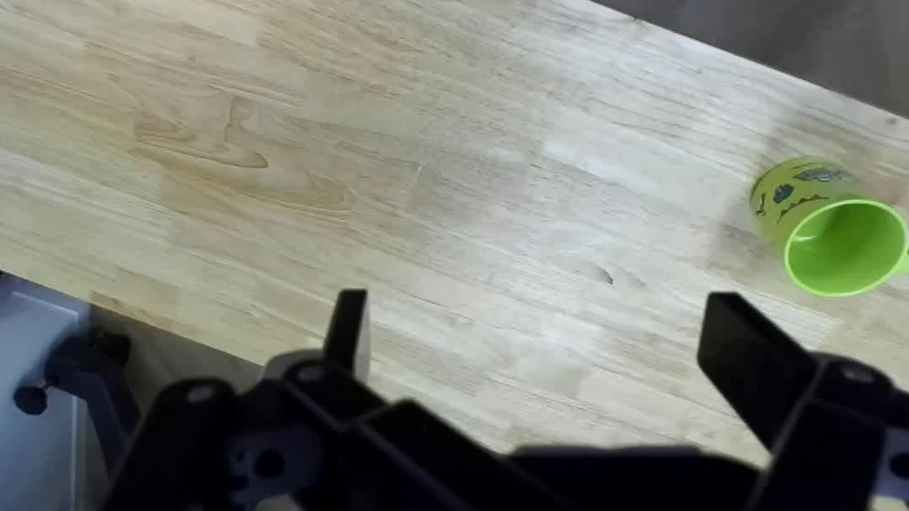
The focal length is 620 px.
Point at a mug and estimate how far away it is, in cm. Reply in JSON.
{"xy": [834, 233], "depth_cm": 55.4}
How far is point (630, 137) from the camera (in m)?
0.564
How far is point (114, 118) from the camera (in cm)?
64.4
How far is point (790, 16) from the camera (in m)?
1.131
